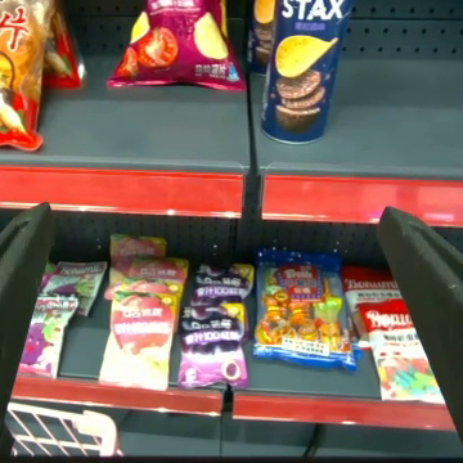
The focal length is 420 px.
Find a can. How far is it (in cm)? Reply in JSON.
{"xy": [306, 21], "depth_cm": 35.3}
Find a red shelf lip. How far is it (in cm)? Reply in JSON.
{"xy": [103, 190], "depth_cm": 39.9}
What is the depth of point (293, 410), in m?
0.663
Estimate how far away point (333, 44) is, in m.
0.366
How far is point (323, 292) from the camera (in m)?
0.756
